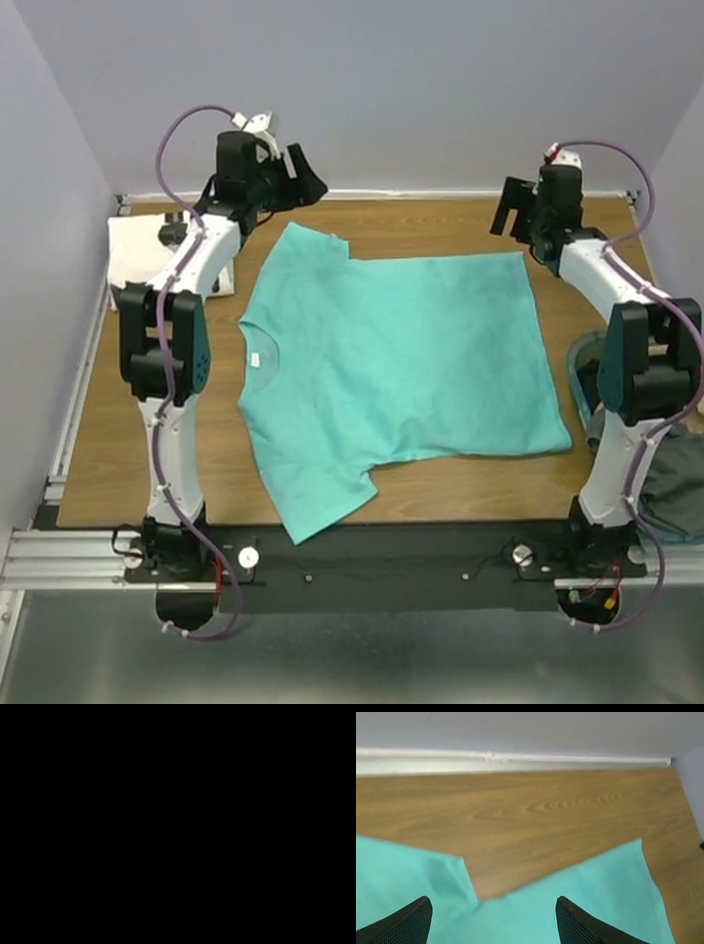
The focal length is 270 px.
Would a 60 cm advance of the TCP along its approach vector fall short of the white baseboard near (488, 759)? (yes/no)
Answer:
no
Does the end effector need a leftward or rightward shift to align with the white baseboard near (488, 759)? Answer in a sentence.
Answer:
The white baseboard near (488, 759) lies to the gripper's left.
